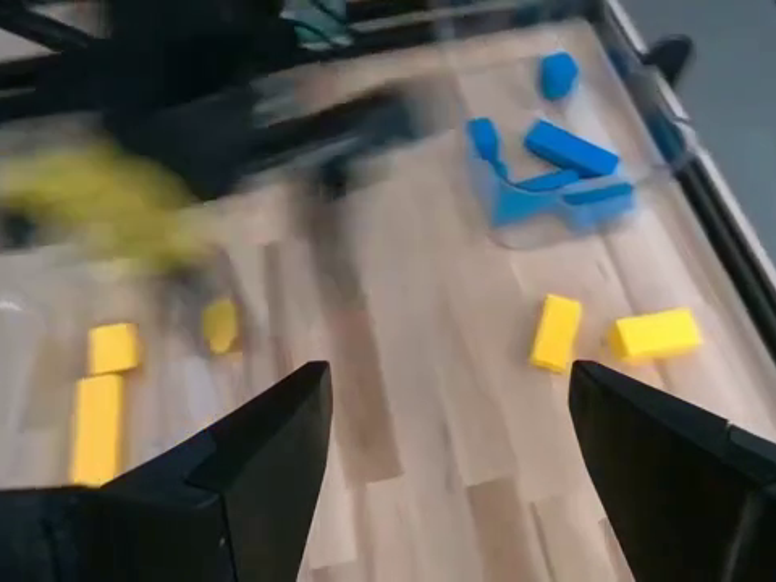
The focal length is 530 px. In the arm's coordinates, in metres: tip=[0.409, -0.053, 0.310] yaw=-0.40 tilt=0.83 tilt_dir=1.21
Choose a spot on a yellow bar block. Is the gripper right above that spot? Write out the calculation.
Yellow bar block: pixel (650, 337)
Where the gripper would land: (440, 511)
Error right in the image ≈ 0.168 m
Error up in the image ≈ 0.125 m
Image right, in the arm's axes = (cos(yaw), sin(yaw)) = (cos(-0.40), sin(-0.40)) = (0.921, -0.389)
Image up, in the arm's axes = (-sin(yaw), cos(yaw)) = (0.389, 0.921)
Move = error right * image right + error up * image up = 0.168 * (0.921, -0.389) + 0.125 * (0.389, 0.921) = (0.203, 0.050) m
New position = tip + move = (0.409, -0.053) + (0.203, 0.050) = (0.612, -0.003) m
Distance to move = sqrt(0.203^2 + 0.050^2) = 0.209 m
Lined up (within 0.02 m)? 0.209 >= 0.02, so no
